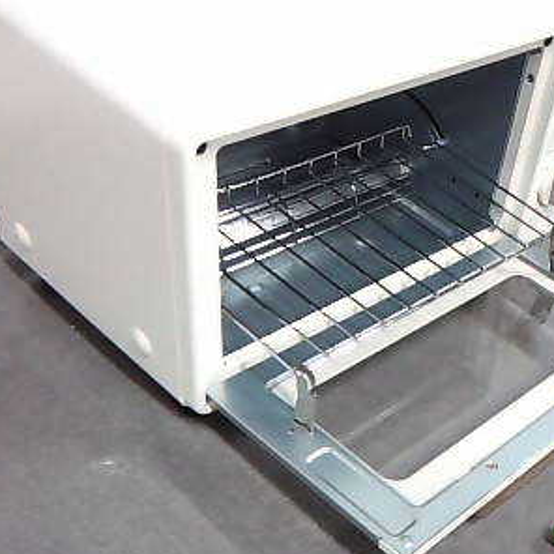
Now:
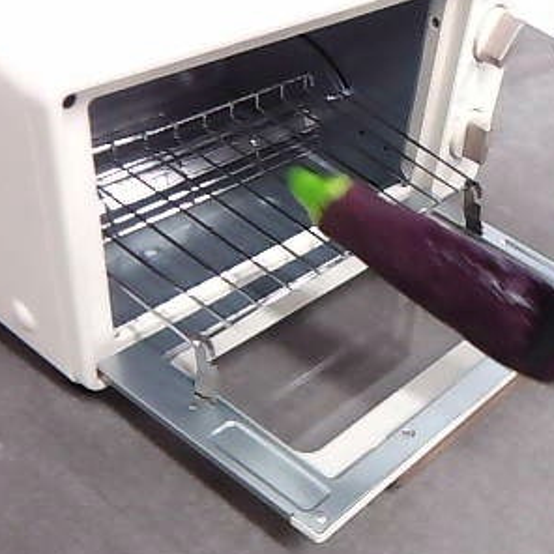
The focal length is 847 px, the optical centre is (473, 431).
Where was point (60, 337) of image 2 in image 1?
[175, 363]
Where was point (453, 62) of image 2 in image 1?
[545, 115]
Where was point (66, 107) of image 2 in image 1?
[199, 154]
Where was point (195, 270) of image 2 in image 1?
[298, 304]
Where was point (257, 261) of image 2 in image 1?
[355, 297]
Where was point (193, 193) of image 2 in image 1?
[297, 234]
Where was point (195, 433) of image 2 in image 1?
[293, 457]
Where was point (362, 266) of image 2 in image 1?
[451, 305]
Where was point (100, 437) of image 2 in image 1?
[203, 457]
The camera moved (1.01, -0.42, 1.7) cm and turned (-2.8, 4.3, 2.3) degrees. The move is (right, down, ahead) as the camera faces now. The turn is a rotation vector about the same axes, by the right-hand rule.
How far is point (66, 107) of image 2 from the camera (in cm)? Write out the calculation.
In image 1: (199, 154)
Lens distortion: small
Without the rotation = (199, 154) rotated by (2.8, -4.3, -2.3) degrees = (109, 112)
Parallax in x = 109 - 66 = 43 px
Pixels from centre = 109 - 473 = -364 px
Depth = (focal length × move right - pixels from centre × move ahead) / parallax = (847 × 1.01 - (-364) × 1.7) / 43 = (855.47 - (-618.8)) / 43 = 1474.27 / 43 = 34.3 cm
